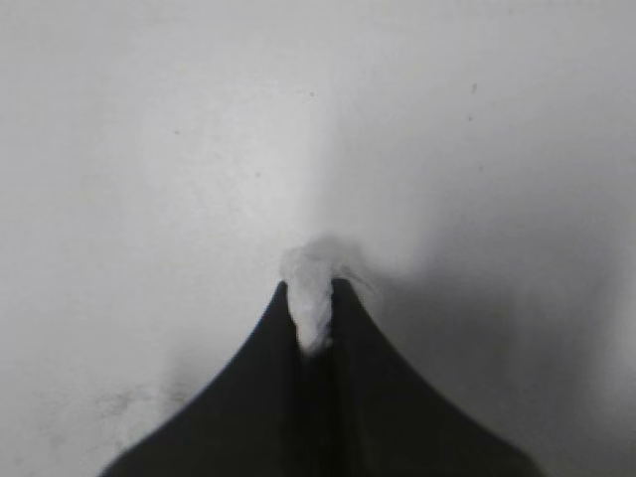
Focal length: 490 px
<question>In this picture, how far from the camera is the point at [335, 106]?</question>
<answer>12.3 centimetres</answer>
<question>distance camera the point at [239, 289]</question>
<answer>13.0 centimetres</answer>
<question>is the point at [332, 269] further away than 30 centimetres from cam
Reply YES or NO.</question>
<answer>NO</answer>
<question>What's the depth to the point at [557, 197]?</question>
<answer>12.1 centimetres</answer>
